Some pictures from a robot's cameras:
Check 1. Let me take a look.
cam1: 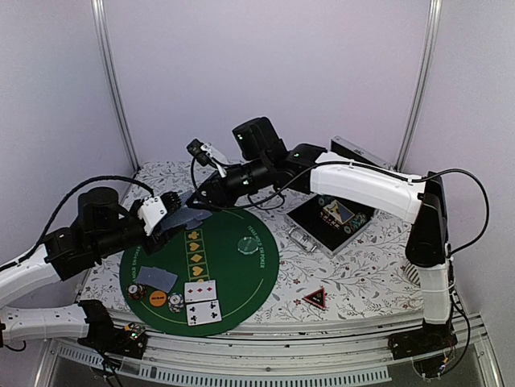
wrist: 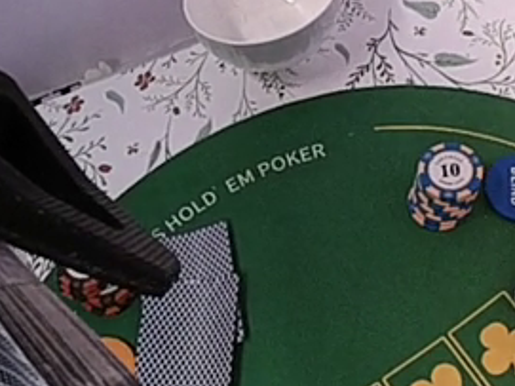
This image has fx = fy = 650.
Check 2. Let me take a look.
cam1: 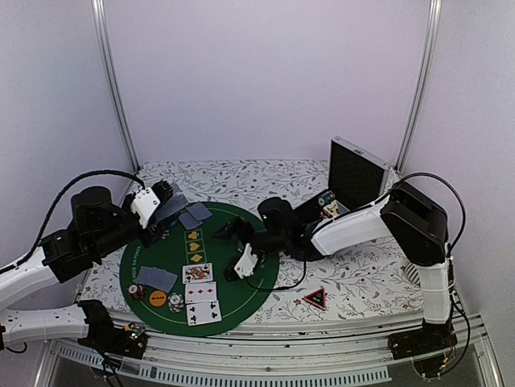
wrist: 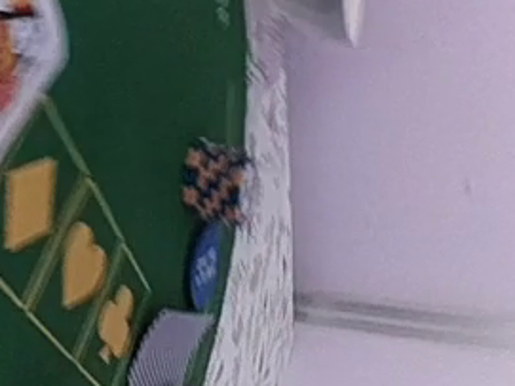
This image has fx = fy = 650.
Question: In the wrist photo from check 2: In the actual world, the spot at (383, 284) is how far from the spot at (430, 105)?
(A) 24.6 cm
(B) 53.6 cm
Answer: A

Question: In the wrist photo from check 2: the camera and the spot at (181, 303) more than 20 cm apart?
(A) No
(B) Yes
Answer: B

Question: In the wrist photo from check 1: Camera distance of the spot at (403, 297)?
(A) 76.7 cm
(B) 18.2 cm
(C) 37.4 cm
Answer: C

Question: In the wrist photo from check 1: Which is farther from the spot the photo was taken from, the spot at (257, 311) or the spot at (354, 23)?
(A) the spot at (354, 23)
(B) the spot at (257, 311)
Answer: A

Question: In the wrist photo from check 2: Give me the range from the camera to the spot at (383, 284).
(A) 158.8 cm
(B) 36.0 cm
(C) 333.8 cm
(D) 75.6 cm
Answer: D

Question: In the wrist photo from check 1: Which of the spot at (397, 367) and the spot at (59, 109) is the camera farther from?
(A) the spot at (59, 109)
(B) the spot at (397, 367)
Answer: A

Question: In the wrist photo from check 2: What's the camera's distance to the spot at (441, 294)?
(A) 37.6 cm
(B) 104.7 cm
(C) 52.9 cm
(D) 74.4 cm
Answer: D

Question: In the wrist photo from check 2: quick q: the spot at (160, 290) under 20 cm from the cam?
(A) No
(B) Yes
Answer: A

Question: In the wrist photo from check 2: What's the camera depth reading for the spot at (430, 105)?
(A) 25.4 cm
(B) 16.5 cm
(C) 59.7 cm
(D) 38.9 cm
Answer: C

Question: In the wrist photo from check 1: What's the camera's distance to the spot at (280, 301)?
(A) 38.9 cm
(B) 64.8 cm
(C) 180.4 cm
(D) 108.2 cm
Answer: A

